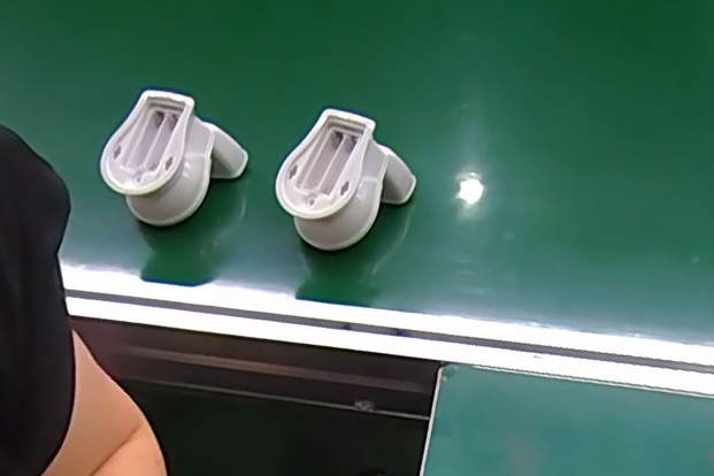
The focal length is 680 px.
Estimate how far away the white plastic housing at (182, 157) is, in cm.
54.7
